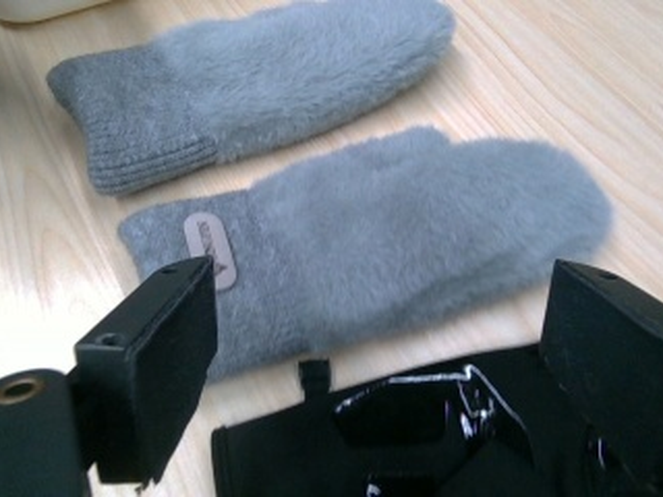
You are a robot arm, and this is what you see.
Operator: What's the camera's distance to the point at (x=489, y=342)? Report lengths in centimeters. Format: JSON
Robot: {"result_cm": 20.9}
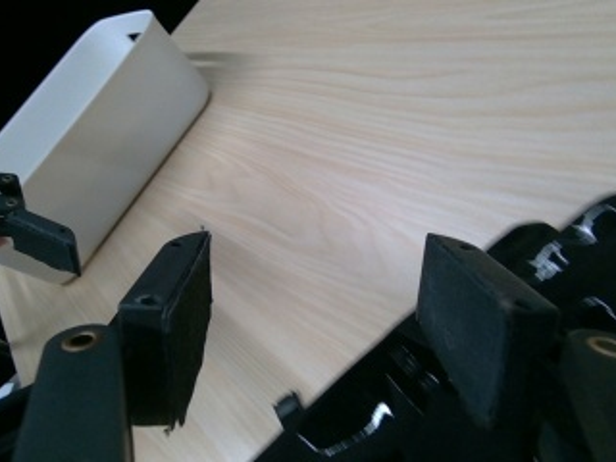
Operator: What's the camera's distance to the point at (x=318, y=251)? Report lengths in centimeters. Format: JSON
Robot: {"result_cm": 25.8}
